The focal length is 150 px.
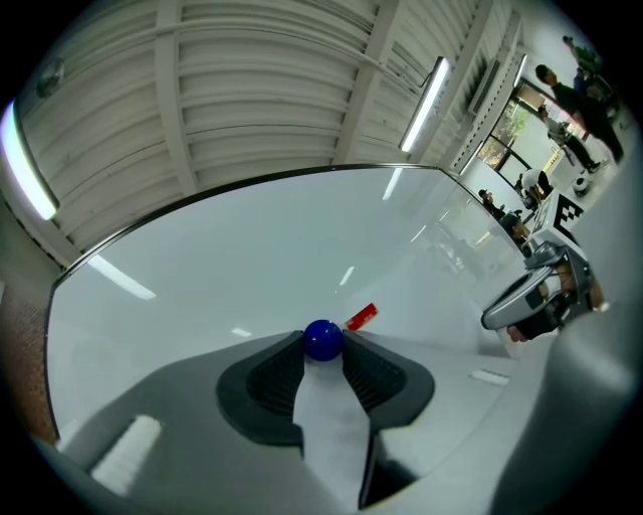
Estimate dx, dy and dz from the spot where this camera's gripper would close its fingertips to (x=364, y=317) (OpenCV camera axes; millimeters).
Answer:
(26, -4, 5)

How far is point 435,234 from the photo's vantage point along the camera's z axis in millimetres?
197

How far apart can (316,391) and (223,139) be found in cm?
144.1

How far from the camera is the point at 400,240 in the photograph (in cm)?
17.2

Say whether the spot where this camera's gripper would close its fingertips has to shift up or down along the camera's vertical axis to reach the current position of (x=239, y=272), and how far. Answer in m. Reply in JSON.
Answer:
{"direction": "up", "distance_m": 0.040}

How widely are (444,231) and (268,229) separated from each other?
0.864 feet

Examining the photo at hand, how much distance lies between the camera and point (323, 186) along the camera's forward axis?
20.3 cm

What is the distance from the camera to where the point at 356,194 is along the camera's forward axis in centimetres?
20.7

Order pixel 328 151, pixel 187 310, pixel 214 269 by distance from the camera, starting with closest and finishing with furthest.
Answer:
pixel 187 310 → pixel 214 269 → pixel 328 151

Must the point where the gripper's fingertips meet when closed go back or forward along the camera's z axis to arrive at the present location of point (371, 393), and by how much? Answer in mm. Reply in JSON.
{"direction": "back", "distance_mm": 47}

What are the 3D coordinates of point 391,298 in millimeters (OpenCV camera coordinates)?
(63, 38, 128)

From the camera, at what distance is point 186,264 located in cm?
11.0

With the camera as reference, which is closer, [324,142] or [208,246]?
[208,246]

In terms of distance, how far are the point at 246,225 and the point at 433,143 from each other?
3272 millimetres

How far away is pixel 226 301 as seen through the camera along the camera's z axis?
103 millimetres

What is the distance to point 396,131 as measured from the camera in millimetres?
1536

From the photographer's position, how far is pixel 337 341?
0.319ft

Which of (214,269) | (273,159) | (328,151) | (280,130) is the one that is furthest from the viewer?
(328,151)

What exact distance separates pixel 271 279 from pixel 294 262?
0.025 meters

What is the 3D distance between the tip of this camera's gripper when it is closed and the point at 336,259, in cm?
6.0

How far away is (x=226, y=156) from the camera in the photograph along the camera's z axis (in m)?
0.968

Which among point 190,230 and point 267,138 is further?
point 267,138

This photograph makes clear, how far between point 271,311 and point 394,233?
0.161 metres

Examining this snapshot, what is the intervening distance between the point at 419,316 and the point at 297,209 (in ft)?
0.553

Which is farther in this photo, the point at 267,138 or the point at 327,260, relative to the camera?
the point at 267,138

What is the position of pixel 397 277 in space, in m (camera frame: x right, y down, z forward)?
(0.076, 0.021, 0.142)

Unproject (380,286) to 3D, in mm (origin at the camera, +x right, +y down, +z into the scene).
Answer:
(54, 28, 133)
